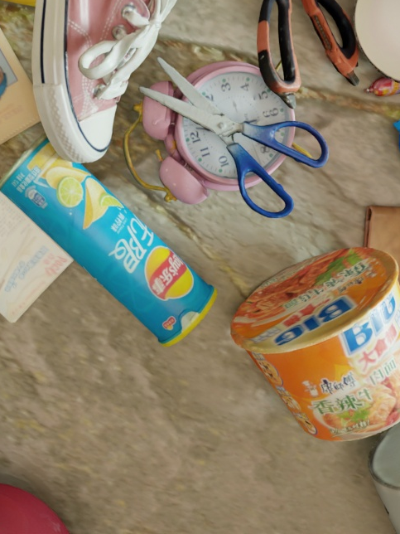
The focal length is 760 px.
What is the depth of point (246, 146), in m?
0.632
